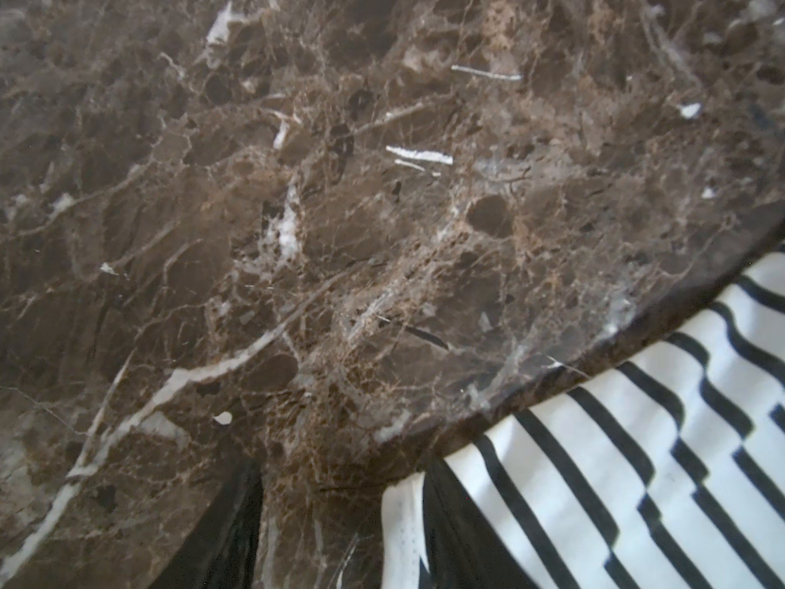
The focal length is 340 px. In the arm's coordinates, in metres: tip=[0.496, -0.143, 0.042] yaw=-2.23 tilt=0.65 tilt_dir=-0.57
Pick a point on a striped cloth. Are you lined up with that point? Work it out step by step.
Striped cloth: at (665, 477)
Going straight down, the gripper lands at: (347, 447)
Gap right in the image ≈ 0.104 m
Gap up in the image ≈ -0.007 m
Image right, in the arm's axes = (cos(yaw), sin(yaw)) = (cos(-2.23), sin(-2.23)) = (-0.612, -0.790)
Image up, in the arm's axes = (-sin(yaw), cos(yaw)) = (0.790, -0.612)
Move = gap right · image right + gap up · image up = 0.104 · (-0.612, -0.790) + (-0.007) · (0.790, -0.612) = (-0.069, -0.078) m
New position = tip + move = (0.496, -0.143) + (-0.069, -0.078) = (0.427, -0.221) m
Distance to move = √((-0.069)² + (-0.078)²) = 0.104 m
Lined up (within 0.02 m)? 0.104 ≥ 0.02, so no
